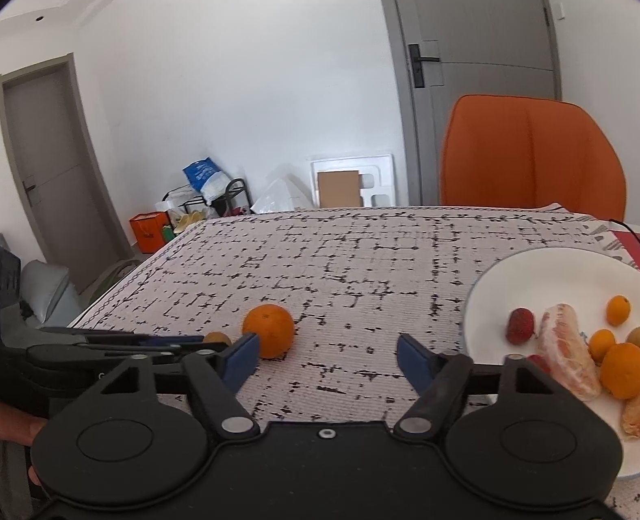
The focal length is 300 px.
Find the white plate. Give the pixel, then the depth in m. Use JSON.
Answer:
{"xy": [522, 273], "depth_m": 0.205}

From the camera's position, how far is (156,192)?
2170 millimetres

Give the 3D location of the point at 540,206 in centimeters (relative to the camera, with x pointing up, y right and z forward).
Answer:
(12.5, 50.1, 55.1)

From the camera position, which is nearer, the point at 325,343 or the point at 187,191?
the point at 325,343

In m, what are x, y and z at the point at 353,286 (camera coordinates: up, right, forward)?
(-0.024, 0.031, 0.282)

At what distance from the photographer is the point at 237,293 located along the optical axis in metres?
0.306

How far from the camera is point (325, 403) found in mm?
182

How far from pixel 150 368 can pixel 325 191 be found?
5.471 feet

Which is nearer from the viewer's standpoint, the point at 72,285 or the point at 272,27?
the point at 72,285

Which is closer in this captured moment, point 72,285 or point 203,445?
point 203,445

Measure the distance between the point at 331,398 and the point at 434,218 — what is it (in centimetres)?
27.8

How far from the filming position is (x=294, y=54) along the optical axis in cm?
136.9

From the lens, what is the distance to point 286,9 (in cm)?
122.4

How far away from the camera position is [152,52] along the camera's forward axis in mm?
1532

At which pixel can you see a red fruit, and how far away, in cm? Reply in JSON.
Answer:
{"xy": [521, 324], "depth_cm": 17.0}

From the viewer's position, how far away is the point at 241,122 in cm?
168.1

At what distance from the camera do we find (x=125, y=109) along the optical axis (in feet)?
6.026

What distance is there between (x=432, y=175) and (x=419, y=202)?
169 mm

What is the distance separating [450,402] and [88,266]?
2.911m
